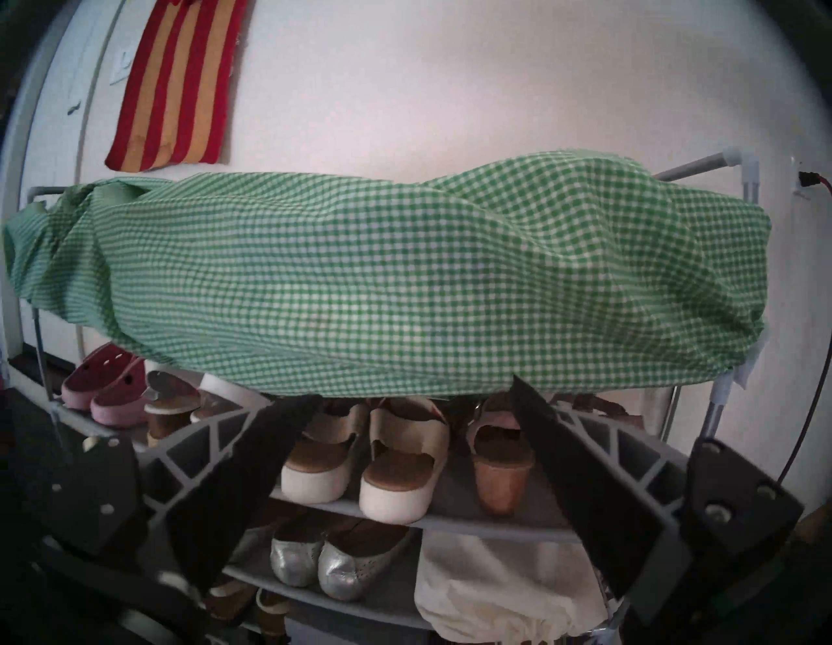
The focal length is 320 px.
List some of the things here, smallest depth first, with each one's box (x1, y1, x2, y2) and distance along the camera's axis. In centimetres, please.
- metal shoe rack: [23, 148, 759, 642], 6.1 cm
- green checkered cloth: [5, 150, 770, 396], 15.4 cm
- beige platform sandal: [280, 400, 369, 504], 28.4 cm
- white fabric bag: [414, 531, 608, 645], 29.6 cm
- beige platform sandal: [359, 397, 450, 524], 33.1 cm
- silver flat shoe: [318, 520, 417, 601], 33.4 cm
- silver flat shoe: [270, 509, 360, 587], 35.2 cm
- pink clog: [90, 358, 147, 428], 38.0 cm
- red striped towel: [105, 0, 247, 172], 56.2 cm

